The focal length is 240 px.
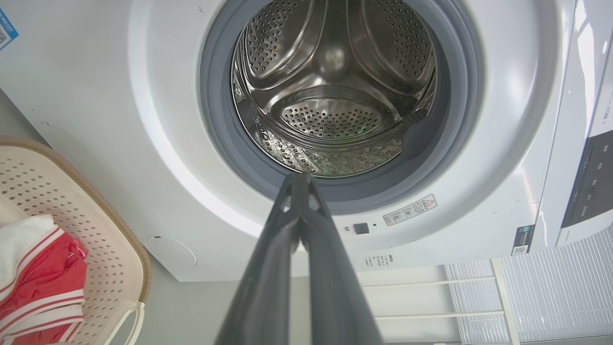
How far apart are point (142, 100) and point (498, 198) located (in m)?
0.499

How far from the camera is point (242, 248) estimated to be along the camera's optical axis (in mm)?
461

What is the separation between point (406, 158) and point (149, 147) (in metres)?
0.387

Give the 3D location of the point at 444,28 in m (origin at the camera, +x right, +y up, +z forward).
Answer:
(0.141, 0.147, 0.243)

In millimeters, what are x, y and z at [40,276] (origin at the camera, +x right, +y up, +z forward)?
(-343, -134, 296)

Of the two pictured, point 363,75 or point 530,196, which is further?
point 363,75

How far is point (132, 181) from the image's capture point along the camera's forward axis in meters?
0.402

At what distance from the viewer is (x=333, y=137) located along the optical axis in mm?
769

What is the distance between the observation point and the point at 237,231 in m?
0.435

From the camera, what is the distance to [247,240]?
0.446 m

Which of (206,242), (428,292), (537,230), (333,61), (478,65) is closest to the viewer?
(478,65)

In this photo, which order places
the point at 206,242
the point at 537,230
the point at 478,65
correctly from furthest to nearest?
the point at 206,242 > the point at 537,230 > the point at 478,65

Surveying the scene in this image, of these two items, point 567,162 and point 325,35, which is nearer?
point 567,162

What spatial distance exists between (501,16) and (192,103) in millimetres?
368

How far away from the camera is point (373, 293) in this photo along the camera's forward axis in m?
2.030

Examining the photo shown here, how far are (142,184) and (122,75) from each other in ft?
0.599

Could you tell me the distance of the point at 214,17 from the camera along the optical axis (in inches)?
10.43

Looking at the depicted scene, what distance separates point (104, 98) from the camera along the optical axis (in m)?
0.319

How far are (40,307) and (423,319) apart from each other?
2.329 m

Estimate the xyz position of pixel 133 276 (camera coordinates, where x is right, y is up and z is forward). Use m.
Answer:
(-0.280, -0.169, 0.389)

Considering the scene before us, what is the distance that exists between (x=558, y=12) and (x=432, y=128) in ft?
0.536

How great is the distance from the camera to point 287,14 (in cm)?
58.2

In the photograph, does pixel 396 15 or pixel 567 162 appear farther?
pixel 396 15
